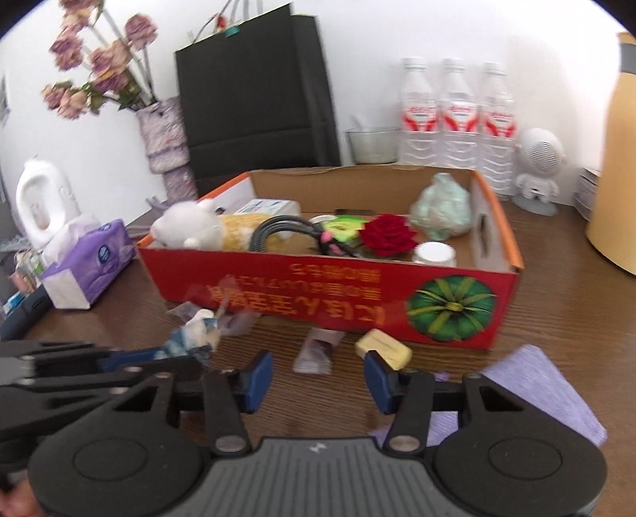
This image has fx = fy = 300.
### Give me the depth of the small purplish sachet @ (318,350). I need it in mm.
205 mm.

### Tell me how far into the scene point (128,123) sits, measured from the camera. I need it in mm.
576 mm.

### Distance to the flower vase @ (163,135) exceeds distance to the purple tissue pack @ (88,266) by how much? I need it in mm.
153 mm.

